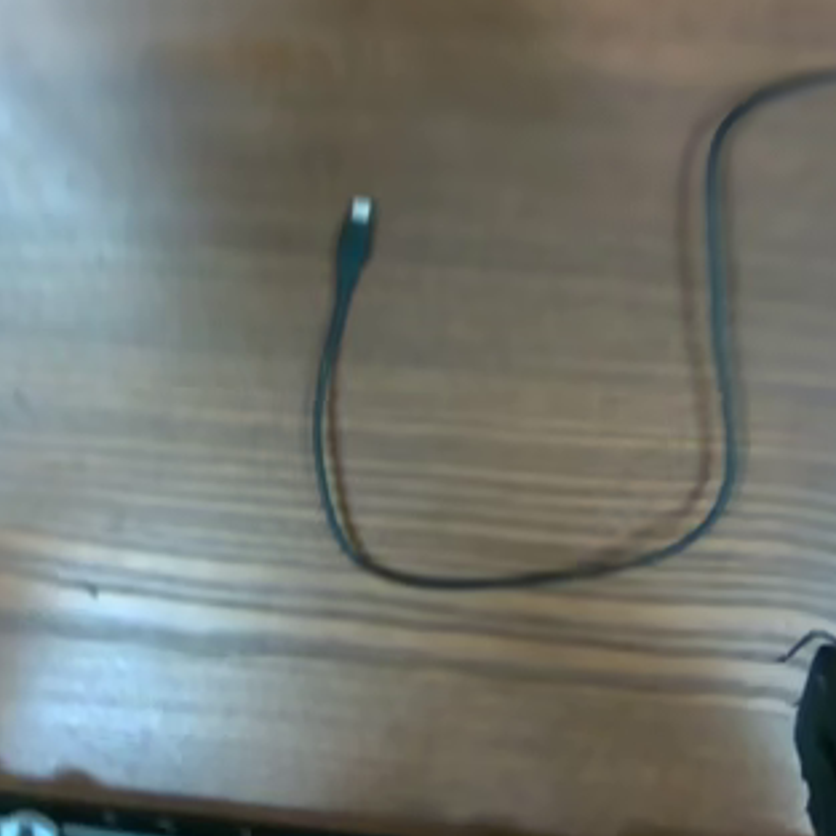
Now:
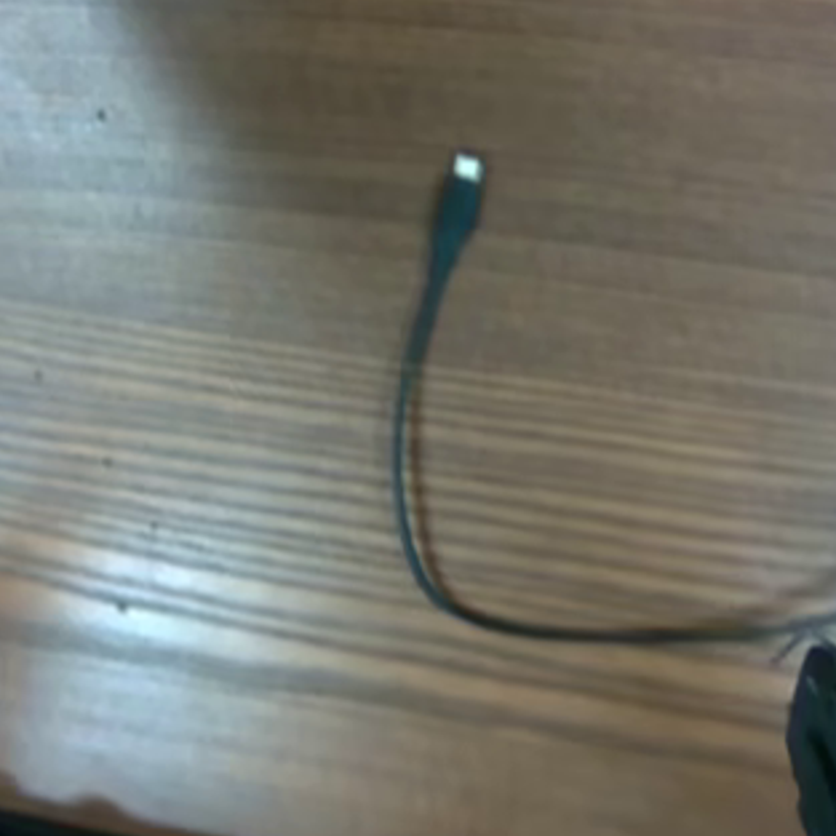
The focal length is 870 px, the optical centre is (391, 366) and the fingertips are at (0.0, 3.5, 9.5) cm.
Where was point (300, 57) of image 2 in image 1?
[229, 130]
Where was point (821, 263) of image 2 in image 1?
[634, 271]
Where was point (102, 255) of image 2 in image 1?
[71, 293]
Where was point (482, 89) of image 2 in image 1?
[370, 150]
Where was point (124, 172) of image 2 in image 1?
[89, 226]
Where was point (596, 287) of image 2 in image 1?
[466, 297]
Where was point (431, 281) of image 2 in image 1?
[338, 300]
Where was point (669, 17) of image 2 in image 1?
[503, 93]
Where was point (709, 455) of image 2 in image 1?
[564, 426]
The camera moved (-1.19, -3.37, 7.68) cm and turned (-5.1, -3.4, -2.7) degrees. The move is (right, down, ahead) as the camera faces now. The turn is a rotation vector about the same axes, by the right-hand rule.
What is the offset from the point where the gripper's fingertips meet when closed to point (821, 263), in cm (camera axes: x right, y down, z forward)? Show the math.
Match in image 1: (634, 271)
Lens distortion: small
Without the rotation = (634, 271) rotated by (5.1, 3.4, 2.7) degrees = (701, 202)
Parallax in x = 701 − 821 = -120 px
Pixels from centre = 701 − 391 = 310 px
Depth = (focal length × move right − pixels from centre × move ahead) / parallax = (870 × (-1.19) − 310 × 7.68) / (-120) = (-1035.3 − 2380.8) / (-120) = -3416.1 / (-120) = 28.5 cm
Right of the camera = (x − centre x) × depth / focal length = (821 − 391) × 28.5 / 870 = 14.1 cm
Down from the camera = (y − centre y) × depth / focal length = (263 − 366) × 28.5 / 870 = -3.4 cm
From the fingertips = (right, down, depth) − fingertips = (14.1, -3.4, 28.5) − (0.0, 3.5, 9.5) = (14.1, -6.9, 19.0) cm
Between the fingers? no
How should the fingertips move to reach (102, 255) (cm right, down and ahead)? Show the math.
Match in image 1: (71, 293)
Lens distortion: small
Without the rotation = (71, 293) rotated by (5.1, 3.4, 2.7) degrees = (131, 203)
Parallax in y = 203 − 255 = -52 px
Pixels from centre = 203 − 366 = -163 px
Depth = (focal length × move down − pixels from centre × move ahead) / parallax = (870 × (-3.37) − (-163) × 7.68) / (-52) = (-2931.9 − (-1251.84)) / (-52) = -1680.06 / (-52) = 32.3 cm
Right of the camera = (x − centre x) × depth / focal length = (102 − 391) × 32.3 / 870 = -10.7 cm
Down from the camera = (y − centre y) × depth / focal length = (255 − 366) × 32.3 / 870 = -4.1 cm
From the fingertips = (right, down, depth) − fingertips = (-10.7, -4.1, 32.3) − (0.0, 3.5, 9.5) = (-10.7, -7.6, 22.8) cm
Between the fingers? no
